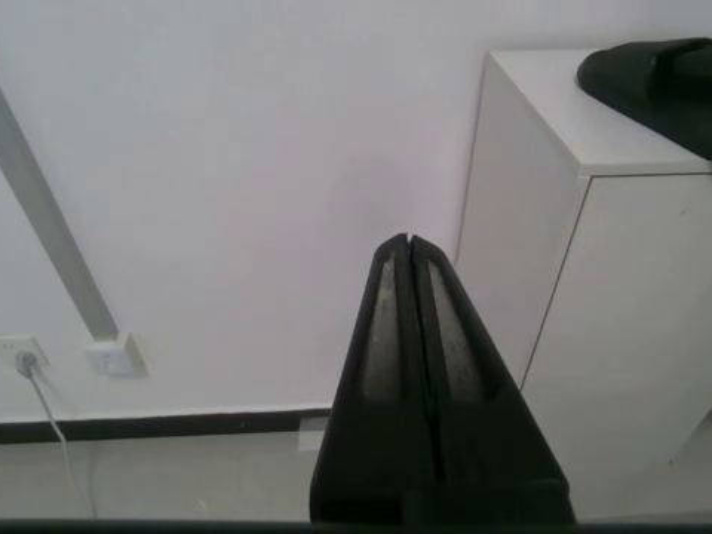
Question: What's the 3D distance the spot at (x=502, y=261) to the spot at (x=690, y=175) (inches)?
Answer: It's about 9.4 in.

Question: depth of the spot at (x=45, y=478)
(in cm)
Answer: 108.5 cm.

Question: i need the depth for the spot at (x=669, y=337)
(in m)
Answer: Close to 0.509 m.

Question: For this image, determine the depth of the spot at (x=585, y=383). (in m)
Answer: About 0.551 m.

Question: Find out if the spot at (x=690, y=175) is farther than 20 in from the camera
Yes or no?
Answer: no

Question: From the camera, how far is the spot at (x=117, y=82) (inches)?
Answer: 24.5 in or so.

